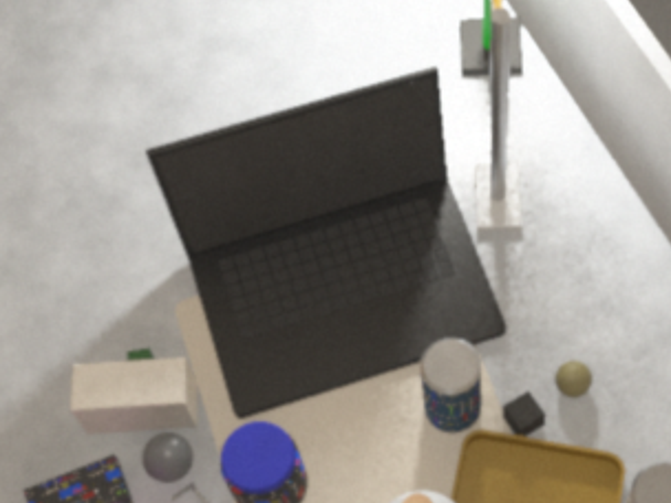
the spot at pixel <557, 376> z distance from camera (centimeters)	153
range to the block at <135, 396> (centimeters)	152
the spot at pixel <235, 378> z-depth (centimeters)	158
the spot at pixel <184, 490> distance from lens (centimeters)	153
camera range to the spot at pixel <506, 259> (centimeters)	164
